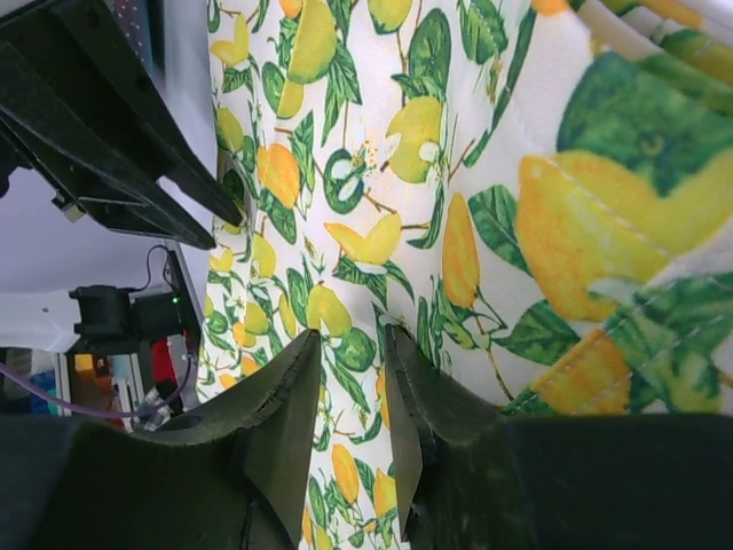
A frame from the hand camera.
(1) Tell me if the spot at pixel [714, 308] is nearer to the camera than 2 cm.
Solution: No.
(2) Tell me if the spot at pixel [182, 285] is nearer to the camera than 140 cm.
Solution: Yes.
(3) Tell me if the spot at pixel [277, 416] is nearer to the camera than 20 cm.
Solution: Yes.
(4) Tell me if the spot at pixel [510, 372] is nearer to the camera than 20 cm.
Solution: Yes.
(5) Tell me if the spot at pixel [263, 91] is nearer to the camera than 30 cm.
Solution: Yes.
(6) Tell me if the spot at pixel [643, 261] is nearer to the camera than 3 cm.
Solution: No.
